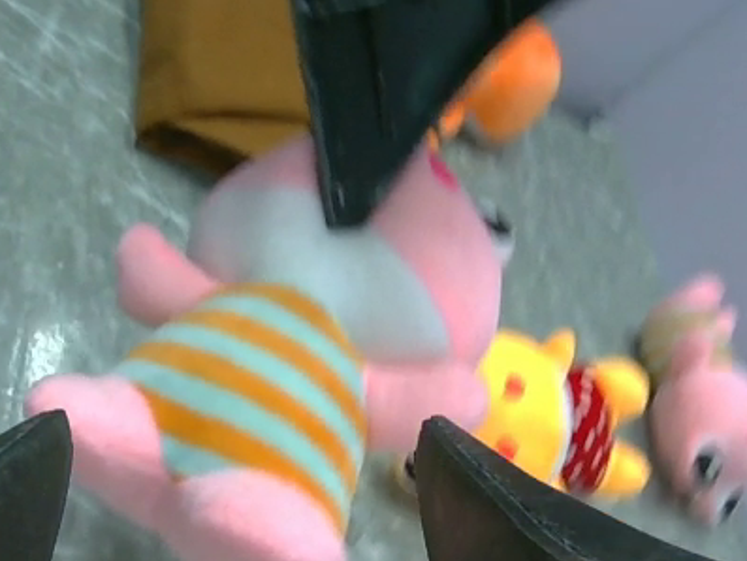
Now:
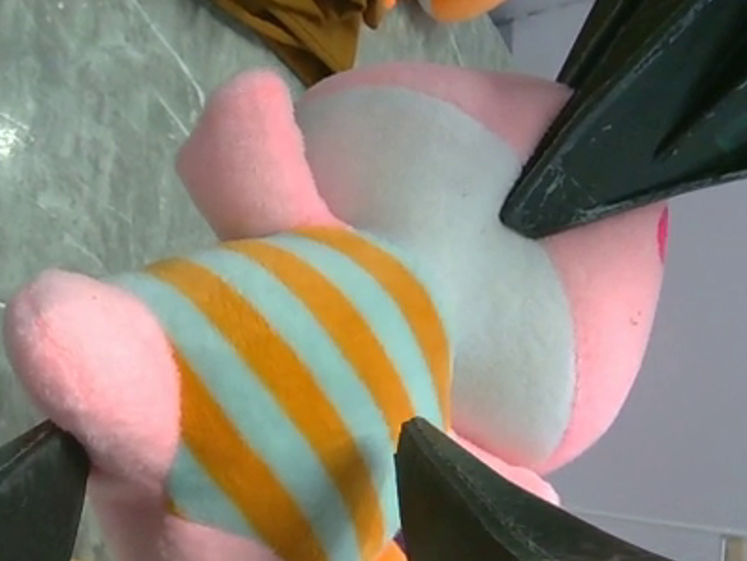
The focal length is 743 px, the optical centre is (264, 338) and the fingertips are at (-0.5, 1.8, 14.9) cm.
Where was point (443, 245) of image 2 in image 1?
[294, 260]
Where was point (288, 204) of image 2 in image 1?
[189, 288]
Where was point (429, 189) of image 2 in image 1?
[271, 236]
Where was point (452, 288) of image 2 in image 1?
[314, 281]
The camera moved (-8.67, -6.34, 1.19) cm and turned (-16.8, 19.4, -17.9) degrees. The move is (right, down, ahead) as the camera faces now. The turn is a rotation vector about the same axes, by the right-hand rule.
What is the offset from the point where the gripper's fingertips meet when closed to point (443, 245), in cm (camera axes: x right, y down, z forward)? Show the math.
In image 1: (294, 260)
Lens distortion: small
With the camera's turn undone = (294, 260) rotated by (16.8, -19.4, 17.9) degrees = (94, -8)
Parallax in x = 94 - 443 = -349 px
Pixels from centre = 94 - 264 = -170 px
Depth = (focal length * move right - pixels from centre * move ahead) / parallax = (743 * (-8.67) - (-170) * 1.19) / (-349) = (-6441.81 - (-202.3)) / (-349) = -6239.51 / (-349) = 17.9 cm
Right of the camera = (x - centre x) * depth / focal length = (443 - 264) * 17.9 / 743 = 4.3 cm
Down from the camera = (y - centre y) * depth / focal length = (245 - 338) * 17.9 / 743 = -2.2 cm
Offset = (right, down, depth) - fingertips = (4.3, -2.2, 17.9) - (-0.5, 1.8, 14.9) = (4.8, -4.0, 3.0) cm
Between the fingers? no
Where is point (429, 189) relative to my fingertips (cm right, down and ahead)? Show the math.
In image 1: (271, 236)
Lens distortion: small
With the camera's turn undone = (271, 236) rotated by (16.8, -19.4, 17.9) degrees = (76, -47)
Parallax in x = 76 - 429 = -353 px
Pixels from centre = 76 - 264 = -188 px
Depth = (focal length * move right - pixels from centre * move ahead) / parallax = (743 * (-8.67) - (-188) * 1.19) / (-353) = (-6441.81 - (-223.72)) / (-353) = -6218.09 / (-353) = 17.6 cm
Right of the camera = (x - centre x) * depth / focal length = (429 - 264) * 17.6 / 743 = 3.9 cm
Down from the camera = (y - centre y) * depth / focal length = (189 - 338) * 17.6 / 743 = -3.5 cm
Offset = (right, down, depth) - fingertips = (3.9, -3.5, 17.6) - (-0.5, 1.8, 14.9) = (4.4, -5.3, 2.7) cm
Between the fingers? no
